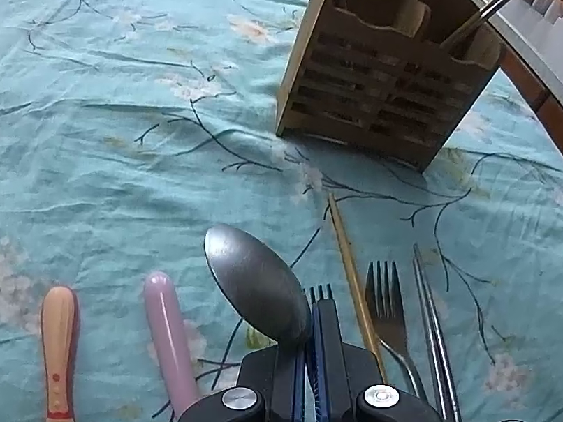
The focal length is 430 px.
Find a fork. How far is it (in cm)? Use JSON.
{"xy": [387, 305], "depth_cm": 27.3}
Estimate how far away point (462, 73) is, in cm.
30.8
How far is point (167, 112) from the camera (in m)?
0.313
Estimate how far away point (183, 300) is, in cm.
22.9
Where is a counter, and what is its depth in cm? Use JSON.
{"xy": [36, 117], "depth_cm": 26.8}
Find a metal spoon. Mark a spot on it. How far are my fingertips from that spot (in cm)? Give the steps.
Where the fingertips would meet: at (307, 314), depth ~ 13.1 cm
Metal spoon: at (258, 284), depth ~ 9.4 cm
Forward = object depth - fingertip depth = 9.4 - 13.1 = -3.7 cm
Right of the fingertips ~ -1.1 cm
Down from the fingertips ~ -1.7 cm
Distance = sqrt(forward**2 + right**2 + down**2) = sqrt((-3.7)**2 + (-1.1)**2 + (-1.7)**2) = 4.2 cm
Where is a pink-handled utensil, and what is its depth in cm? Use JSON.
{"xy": [170, 344], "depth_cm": 20.4}
